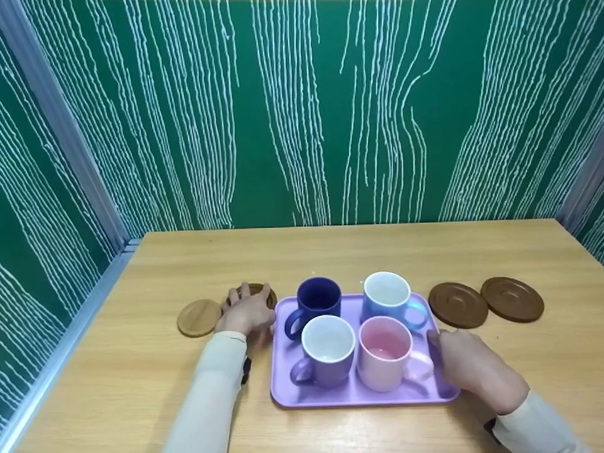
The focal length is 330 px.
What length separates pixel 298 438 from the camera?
490 millimetres

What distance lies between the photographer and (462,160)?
2.623 ft

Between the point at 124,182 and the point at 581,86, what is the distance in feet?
3.441

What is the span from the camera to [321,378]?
0.519 metres

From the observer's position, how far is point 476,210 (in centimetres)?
89.4

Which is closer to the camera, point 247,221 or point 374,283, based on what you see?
point 374,283

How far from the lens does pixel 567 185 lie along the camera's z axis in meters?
0.841

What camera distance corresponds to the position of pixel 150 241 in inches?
34.84

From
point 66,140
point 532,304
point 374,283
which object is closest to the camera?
point 374,283

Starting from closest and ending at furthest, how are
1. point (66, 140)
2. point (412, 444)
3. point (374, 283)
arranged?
point (412, 444) → point (374, 283) → point (66, 140)

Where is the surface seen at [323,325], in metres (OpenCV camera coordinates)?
(0.033, 0.154, 0.520)

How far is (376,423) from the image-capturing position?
1.648 feet

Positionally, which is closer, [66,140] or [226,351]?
[226,351]

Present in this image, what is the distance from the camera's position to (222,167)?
80.2 cm

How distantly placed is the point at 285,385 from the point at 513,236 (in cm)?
67.0

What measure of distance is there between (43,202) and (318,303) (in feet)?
1.977

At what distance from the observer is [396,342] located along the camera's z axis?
0.540 m

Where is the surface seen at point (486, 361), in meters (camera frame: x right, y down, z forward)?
(0.255, 0.185, 0.462)

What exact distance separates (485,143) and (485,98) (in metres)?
0.110

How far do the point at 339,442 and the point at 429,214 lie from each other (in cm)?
61.0

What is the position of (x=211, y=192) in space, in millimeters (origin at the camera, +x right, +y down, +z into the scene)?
(-234, -88, 850)

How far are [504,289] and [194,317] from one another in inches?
25.09

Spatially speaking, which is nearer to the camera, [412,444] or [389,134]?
[412,444]
